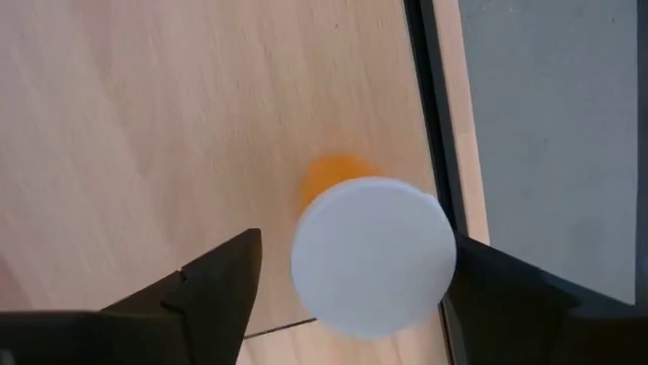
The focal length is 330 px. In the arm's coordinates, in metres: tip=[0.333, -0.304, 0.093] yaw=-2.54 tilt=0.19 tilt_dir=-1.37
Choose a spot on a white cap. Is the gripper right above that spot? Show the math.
White cap: at (375, 248)
Where the gripper would land: (352, 240)
Offset right in the picture ~ 0.002 m
Offset up in the picture ~ 0.007 m, after correcting for the viewing angle (in raw pixels, the point is below the landing spot)
Picture right, in the arm's axes = (cos(yaw), sin(yaw)) = (cos(-2.54), sin(-2.54)) = (-0.824, -0.566)
Picture up, in the arm's axes = (-sin(yaw), cos(yaw)) = (0.566, -0.824)
Move = offset right * picture right + offset up * picture up = 0.002 * (-0.824, -0.566) + 0.007 * (0.566, -0.824) = (0.002, -0.007) m
Target = tip + move = (0.333, -0.304) + (0.002, -0.007) = (0.335, -0.311) m
Length of the move = sqrt(0.002**2 + (-0.007)**2) = 0.007 m
Lined up (within 0.02 m)? 0.007 < 0.02, so yes
